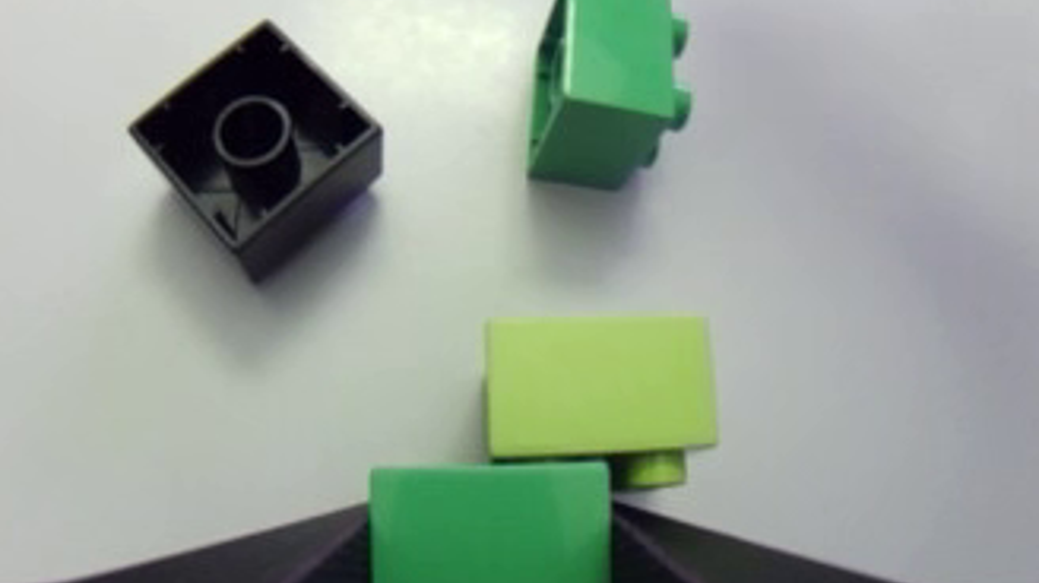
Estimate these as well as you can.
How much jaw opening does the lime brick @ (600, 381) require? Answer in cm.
around 1.9 cm
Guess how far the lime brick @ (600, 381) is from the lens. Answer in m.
around 0.094 m
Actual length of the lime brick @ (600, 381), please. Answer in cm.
around 3.1 cm
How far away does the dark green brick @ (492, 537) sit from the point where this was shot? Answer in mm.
around 89 mm
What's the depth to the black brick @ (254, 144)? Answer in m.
around 0.119 m
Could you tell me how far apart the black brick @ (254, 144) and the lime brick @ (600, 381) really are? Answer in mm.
around 73 mm
